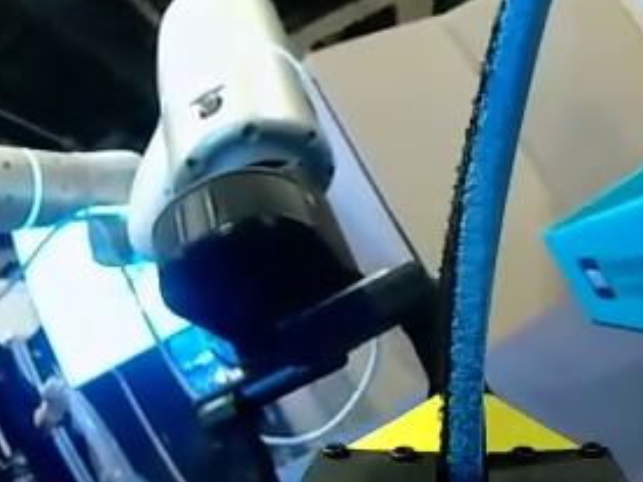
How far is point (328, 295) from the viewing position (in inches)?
8.42

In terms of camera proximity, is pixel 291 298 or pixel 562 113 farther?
pixel 562 113

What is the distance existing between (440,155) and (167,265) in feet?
5.877

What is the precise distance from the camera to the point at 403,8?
15.377 ft

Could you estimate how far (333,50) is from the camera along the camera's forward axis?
1915 millimetres

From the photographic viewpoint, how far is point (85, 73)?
414.4 centimetres

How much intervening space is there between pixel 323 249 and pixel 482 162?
12.5 centimetres

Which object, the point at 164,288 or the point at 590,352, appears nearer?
the point at 164,288

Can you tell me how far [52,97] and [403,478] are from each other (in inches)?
202.39

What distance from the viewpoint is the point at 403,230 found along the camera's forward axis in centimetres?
177.0

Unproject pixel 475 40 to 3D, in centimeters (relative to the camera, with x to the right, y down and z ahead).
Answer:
(65.6, -90.2, 199.6)

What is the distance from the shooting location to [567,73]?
1.878 meters

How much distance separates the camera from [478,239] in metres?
0.071

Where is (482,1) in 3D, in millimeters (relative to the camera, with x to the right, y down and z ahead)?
(697, -1124, 2007)

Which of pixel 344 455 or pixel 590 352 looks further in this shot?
pixel 590 352

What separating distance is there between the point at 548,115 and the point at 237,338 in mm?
2033

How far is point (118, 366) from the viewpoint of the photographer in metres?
1.717
